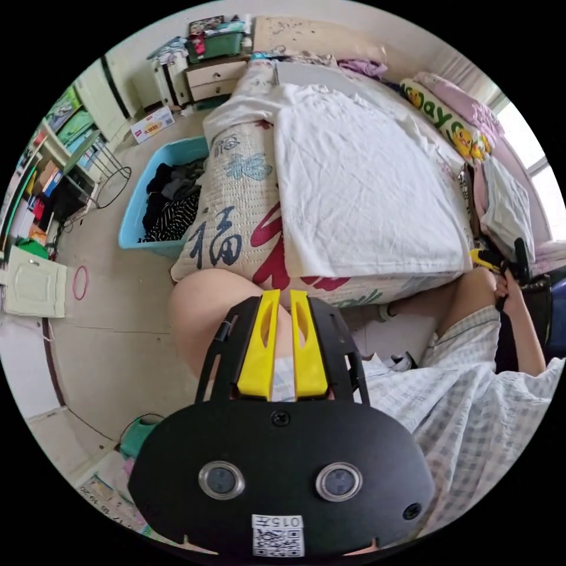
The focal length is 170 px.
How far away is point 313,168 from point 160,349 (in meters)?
0.789

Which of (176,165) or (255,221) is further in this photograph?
(176,165)

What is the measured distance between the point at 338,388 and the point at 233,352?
5.0 centimetres

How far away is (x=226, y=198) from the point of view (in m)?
0.205

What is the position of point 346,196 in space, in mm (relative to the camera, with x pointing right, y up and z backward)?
(90, 135, -209)

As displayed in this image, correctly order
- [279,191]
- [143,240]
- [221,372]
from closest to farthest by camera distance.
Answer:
[221,372]
[279,191]
[143,240]

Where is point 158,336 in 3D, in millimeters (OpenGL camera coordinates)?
(-529, -198, -555)

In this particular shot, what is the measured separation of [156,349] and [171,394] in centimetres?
20.7

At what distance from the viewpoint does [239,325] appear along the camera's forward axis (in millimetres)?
89

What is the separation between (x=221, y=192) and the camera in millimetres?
208

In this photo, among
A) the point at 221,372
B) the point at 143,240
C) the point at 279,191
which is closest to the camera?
the point at 221,372

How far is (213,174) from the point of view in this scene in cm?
22.4

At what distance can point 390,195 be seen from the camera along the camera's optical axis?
0.222m

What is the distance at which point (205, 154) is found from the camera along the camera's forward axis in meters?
0.488

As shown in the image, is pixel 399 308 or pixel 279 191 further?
pixel 399 308

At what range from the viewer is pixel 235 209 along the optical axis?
20.2 cm

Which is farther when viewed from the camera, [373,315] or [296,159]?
[373,315]

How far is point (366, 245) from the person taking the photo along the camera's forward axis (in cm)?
20.7

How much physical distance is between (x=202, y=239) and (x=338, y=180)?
8.53 inches

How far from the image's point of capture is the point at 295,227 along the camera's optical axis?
194mm

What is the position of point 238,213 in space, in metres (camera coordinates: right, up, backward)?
(-0.061, 0.100, -0.201)

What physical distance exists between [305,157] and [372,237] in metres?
0.165

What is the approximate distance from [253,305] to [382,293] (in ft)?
0.944
